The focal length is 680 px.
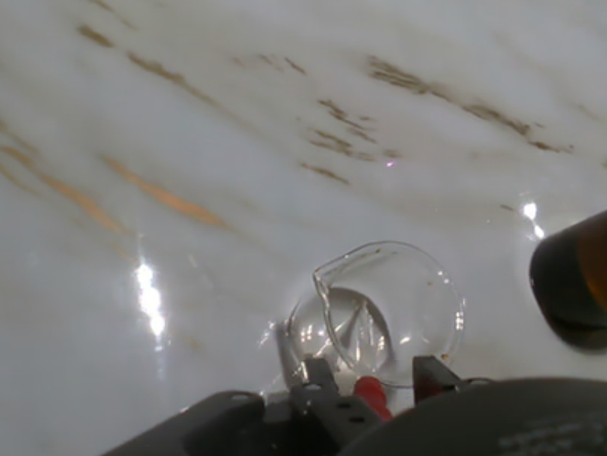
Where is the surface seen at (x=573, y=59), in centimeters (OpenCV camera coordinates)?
(16.4, -10.3, 42.8)

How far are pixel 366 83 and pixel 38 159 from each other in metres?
0.182

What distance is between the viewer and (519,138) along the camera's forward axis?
40.1 centimetres

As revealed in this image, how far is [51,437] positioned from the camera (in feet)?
0.952

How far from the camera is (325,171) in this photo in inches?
14.25

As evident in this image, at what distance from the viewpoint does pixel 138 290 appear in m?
0.318

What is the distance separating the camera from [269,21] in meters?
0.378

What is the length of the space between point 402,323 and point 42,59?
227 millimetres

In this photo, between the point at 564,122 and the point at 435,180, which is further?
the point at 564,122

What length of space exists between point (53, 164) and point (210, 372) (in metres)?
0.126

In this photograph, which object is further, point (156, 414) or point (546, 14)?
point (546, 14)

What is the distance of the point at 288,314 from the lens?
1.098ft

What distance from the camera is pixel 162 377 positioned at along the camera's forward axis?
310mm

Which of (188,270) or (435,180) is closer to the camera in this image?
(188,270)

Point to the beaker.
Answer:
(379, 312)

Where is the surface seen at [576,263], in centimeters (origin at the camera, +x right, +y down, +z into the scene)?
(13.4, 1.7, 34.6)

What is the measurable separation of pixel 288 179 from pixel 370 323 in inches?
3.35

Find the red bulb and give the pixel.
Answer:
(372, 393)

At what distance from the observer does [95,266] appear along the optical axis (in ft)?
1.035
